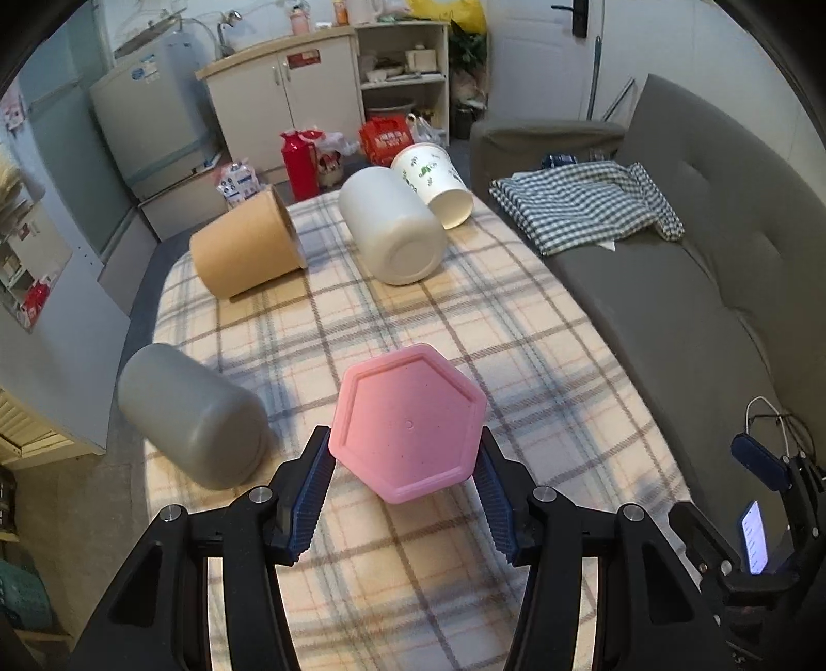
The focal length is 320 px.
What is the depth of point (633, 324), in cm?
48.3
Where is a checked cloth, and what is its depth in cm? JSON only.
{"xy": [563, 208], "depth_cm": 63.3}
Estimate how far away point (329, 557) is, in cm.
16.1
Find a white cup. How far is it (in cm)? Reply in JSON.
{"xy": [426, 166], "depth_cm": 27.6}
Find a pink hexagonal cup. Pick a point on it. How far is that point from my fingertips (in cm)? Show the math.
Where the fingertips would meet: pixel (400, 436), depth ≈ 13.1 cm
Pink hexagonal cup: pixel (408, 420), depth ≈ 9.9 cm
Ahead = object depth − fingertip depth = 9.9 − 13.1 = -3.2 cm
Right of the fingertips ≈ 0.3 cm
Down from the fingertips ≈ -1.4 cm
Total distance = √(ahead² + right² + down²) = √((-3.2)² + 0.3² + (-1.4)²) = 3.5 cm
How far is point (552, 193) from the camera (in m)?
0.662
